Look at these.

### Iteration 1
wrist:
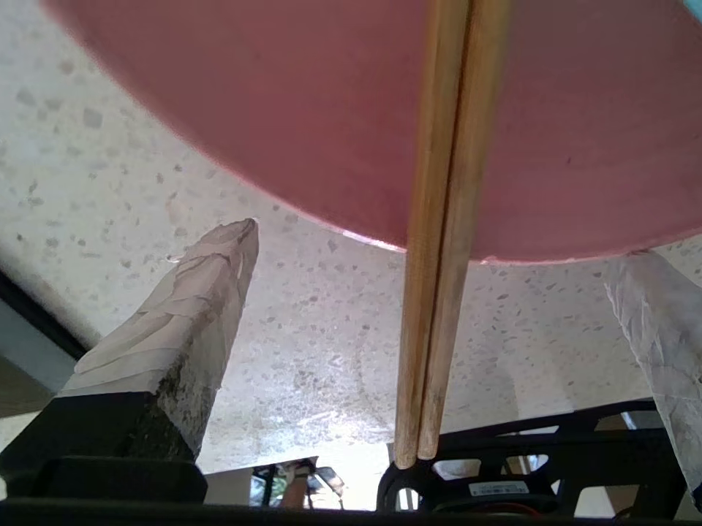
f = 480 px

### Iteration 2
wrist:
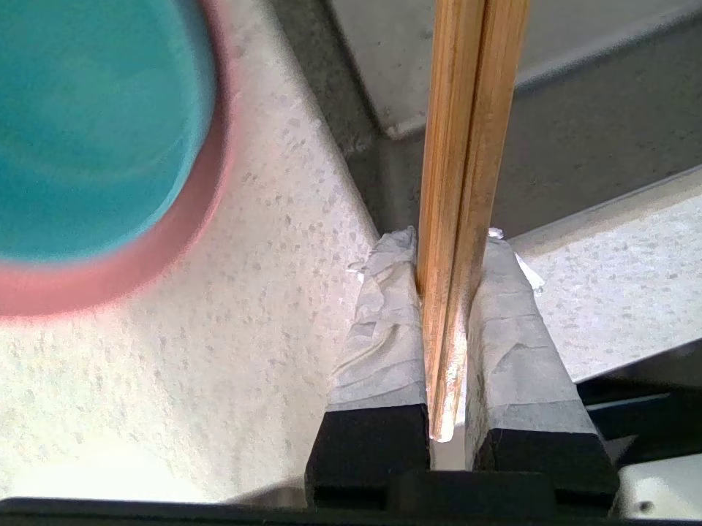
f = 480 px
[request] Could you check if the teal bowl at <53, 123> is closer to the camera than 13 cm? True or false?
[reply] False
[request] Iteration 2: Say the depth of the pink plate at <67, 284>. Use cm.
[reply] 21.2 cm
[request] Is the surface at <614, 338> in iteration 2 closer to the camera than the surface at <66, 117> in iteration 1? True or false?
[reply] False
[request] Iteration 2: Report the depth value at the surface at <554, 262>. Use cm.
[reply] 23.3 cm
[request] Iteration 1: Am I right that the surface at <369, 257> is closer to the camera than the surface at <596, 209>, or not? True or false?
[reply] False
